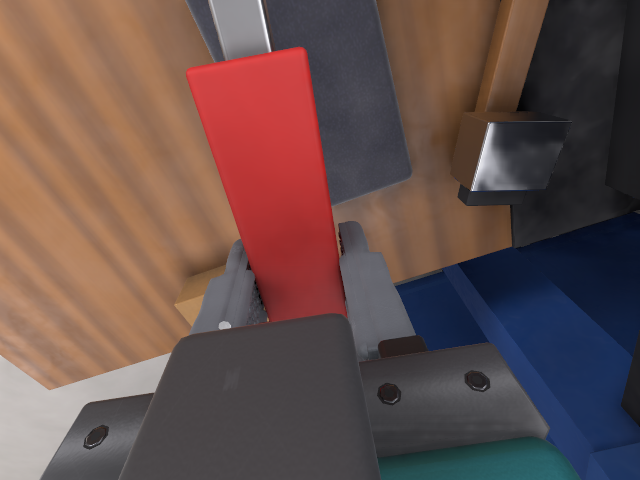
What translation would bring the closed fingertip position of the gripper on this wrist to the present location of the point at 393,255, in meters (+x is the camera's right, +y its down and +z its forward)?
(0.100, 0.012, 0.232)

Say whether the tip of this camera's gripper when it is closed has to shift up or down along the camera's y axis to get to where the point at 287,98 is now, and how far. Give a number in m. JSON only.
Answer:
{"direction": "up", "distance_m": 0.049}

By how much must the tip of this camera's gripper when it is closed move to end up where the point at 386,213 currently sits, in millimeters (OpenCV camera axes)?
(85, -37, 202)

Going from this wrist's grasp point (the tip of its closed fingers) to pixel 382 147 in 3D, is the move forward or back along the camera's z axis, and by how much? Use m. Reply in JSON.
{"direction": "forward", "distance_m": 0.144}

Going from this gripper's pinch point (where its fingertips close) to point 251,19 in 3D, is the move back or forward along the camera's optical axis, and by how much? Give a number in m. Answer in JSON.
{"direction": "back", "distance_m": 0.065}

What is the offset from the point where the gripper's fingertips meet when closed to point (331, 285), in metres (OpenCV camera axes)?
(0.014, 0.012, -0.026)

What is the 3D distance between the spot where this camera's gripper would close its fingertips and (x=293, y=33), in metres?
0.20

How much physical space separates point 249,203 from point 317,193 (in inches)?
0.96

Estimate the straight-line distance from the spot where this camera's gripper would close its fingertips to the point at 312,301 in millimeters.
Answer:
30

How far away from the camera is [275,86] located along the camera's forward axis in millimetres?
93

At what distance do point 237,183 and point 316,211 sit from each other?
2.9cm

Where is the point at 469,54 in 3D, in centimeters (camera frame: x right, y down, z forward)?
(13.3, -16.5, 28.2)

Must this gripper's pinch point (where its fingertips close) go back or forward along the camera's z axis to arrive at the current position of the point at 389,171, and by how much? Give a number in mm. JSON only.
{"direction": "forward", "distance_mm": 157}

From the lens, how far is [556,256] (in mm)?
1360

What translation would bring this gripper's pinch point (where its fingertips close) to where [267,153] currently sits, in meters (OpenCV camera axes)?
(-0.008, -0.035, -0.055)

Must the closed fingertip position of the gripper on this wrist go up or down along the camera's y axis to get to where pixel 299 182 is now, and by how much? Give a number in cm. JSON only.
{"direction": "up", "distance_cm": 2.6}

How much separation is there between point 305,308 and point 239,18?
10.7 cm

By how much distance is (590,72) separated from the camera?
290 millimetres

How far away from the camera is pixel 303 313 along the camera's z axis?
0.14m

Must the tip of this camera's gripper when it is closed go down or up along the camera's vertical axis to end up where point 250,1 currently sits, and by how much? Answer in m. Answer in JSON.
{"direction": "up", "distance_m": 0.075}
